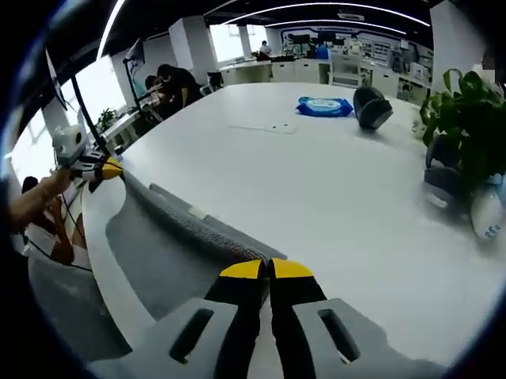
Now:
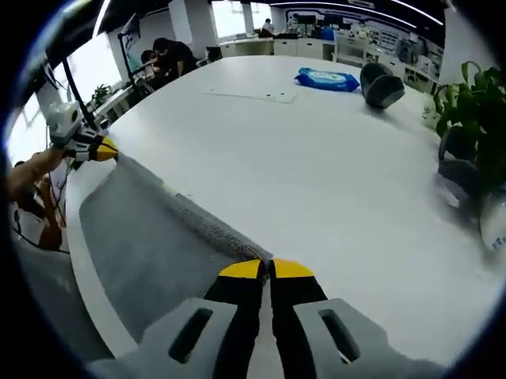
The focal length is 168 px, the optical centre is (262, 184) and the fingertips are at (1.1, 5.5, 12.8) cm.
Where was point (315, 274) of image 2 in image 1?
[314, 274]
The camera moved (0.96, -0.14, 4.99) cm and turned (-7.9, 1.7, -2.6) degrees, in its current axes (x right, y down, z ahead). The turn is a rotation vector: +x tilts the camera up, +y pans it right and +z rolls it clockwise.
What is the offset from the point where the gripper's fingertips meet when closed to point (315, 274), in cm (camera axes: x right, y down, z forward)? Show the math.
Same point in image 1: (314, 274)
Lens distortion: too large to triangulate
Depth ≈ 13.3 cm
Right of the camera ≈ 4.9 cm
Down from the camera ≈ 8.3 cm
Offset = (right, down, depth) - fingertips = (4.9, 8.3, 13.3) - (1.1, 5.5, 12.8) = (3.8, 2.8, 0.5) cm
Is that point where the fingertips would close? no
